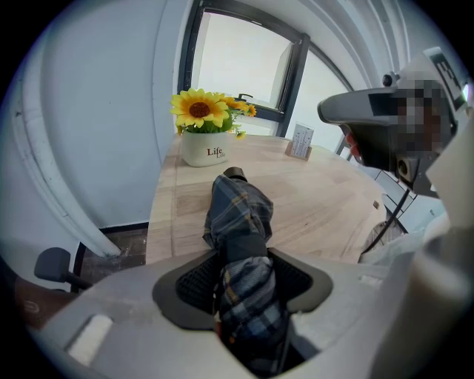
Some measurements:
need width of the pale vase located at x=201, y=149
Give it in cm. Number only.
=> 7.1
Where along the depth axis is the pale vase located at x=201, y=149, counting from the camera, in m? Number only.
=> 0.224
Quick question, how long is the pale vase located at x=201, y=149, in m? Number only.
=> 0.110
